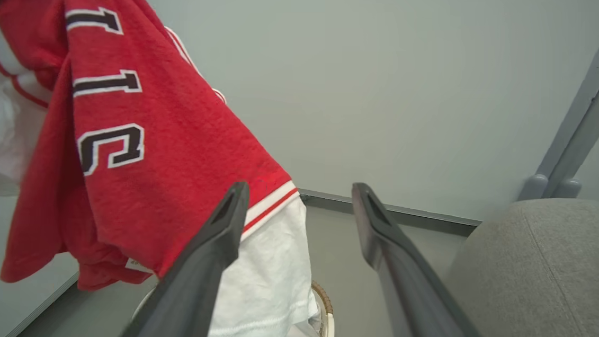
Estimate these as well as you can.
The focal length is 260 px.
How much larger is the depth of the surface at x=563, y=126 than that of the jersey seen at x=137, y=163? Use m. Use a full sentence. The depth gap between the jersey seen at x=137, y=163 and the farther surface at x=563, y=126 is 0.345m.
I'd like to know which is nearer the camera: the surface at x=528, y=45 or the surface at x=481, y=322. Use a full sentence. Of the surface at x=528, y=45 and the surface at x=481, y=322, the one in front from the camera's view is the surface at x=481, y=322.
Pick the nearer of the surface at x=262, y=270 and the surface at x=366, y=326. Use a full sentence. From the camera's viewpoint, the closer of the surface at x=262, y=270 and the surface at x=366, y=326 is the surface at x=262, y=270.
